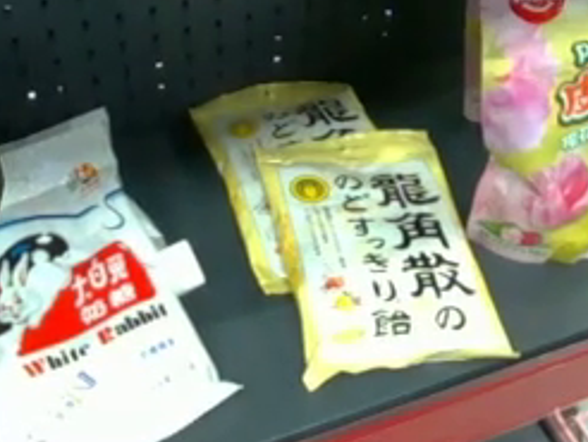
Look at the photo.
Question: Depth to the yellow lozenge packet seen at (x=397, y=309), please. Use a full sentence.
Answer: Along the camera's viewing axis, the yellow lozenge packet seen at (x=397, y=309) is 47.7 cm out.

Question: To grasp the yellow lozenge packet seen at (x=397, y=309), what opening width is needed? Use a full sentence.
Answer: The physical width of the yellow lozenge packet seen at (x=397, y=309) comes out to 11.9 cm.

